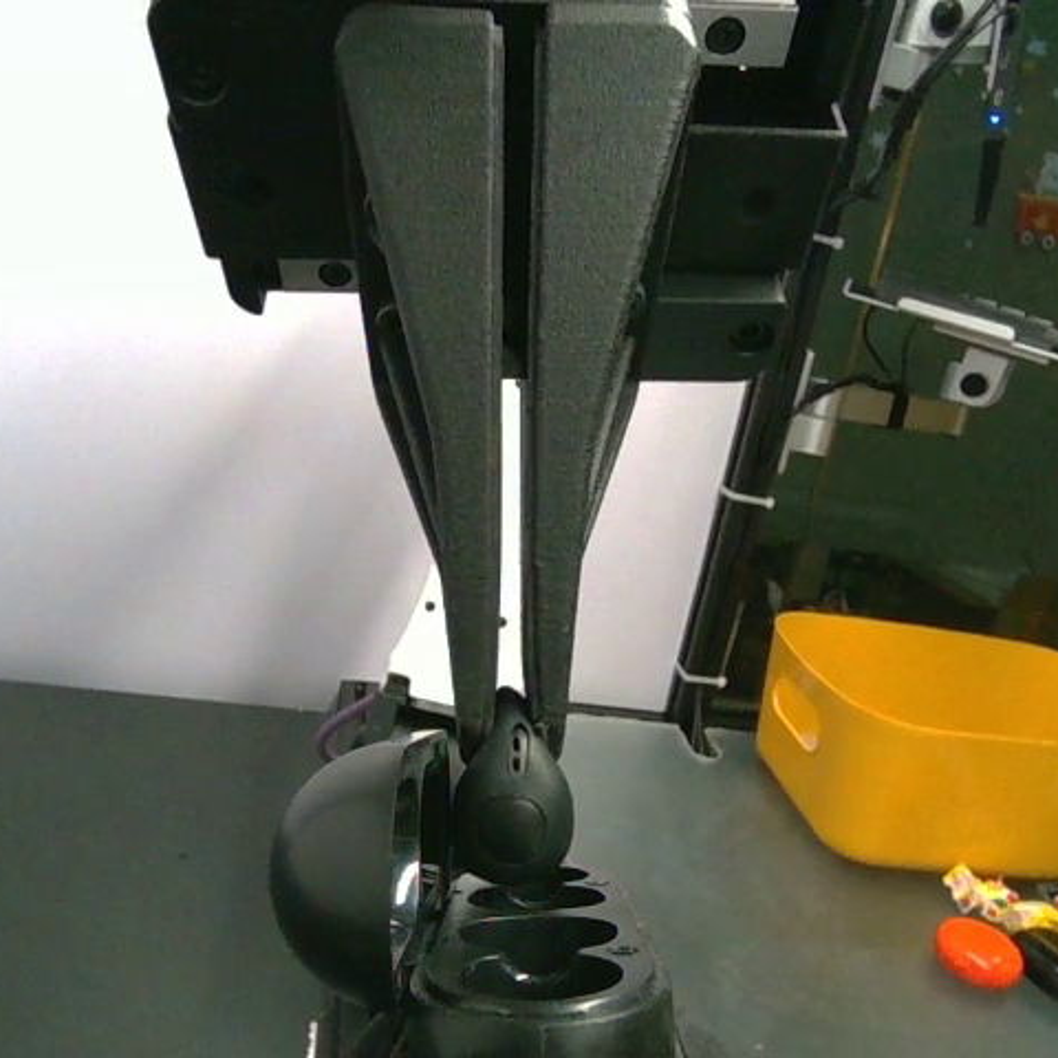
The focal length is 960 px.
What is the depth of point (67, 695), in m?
0.674
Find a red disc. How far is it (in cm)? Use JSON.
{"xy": [981, 953], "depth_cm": 55.1}
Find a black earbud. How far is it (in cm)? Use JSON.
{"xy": [514, 805], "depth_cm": 11.6}
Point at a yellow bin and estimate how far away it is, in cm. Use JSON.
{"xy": [975, 750], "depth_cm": 60.7}
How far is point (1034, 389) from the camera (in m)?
2.566
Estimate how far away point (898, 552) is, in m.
2.664
